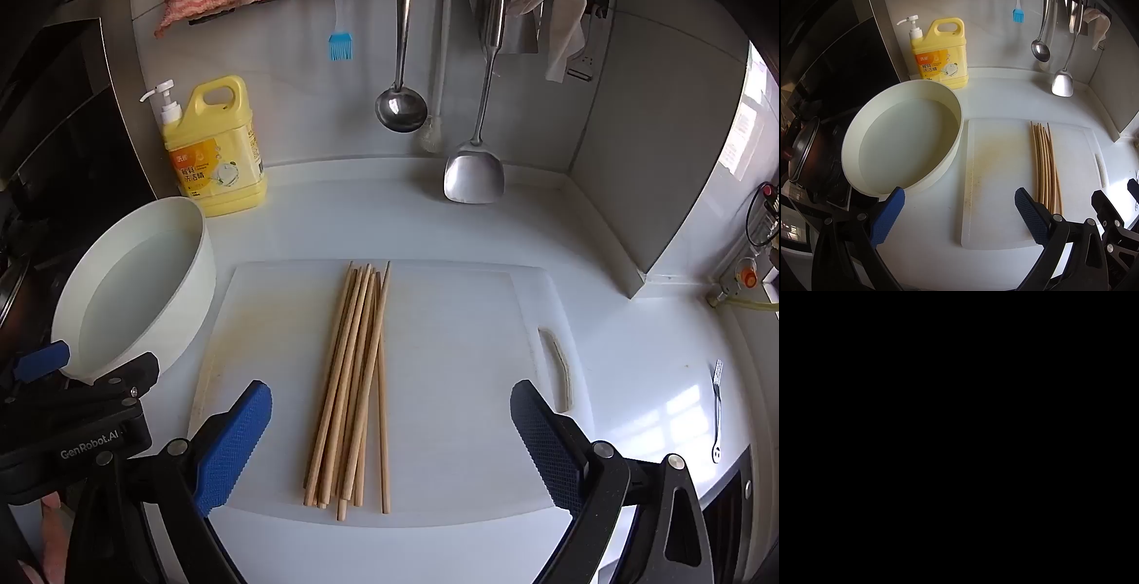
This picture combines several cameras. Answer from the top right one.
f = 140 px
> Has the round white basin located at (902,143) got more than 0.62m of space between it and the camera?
no
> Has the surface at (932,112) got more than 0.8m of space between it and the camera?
no
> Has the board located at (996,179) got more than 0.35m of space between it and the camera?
no
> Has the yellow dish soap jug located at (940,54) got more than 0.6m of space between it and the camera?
no
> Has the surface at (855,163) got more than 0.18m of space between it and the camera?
yes
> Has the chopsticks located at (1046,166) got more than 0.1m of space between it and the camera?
yes
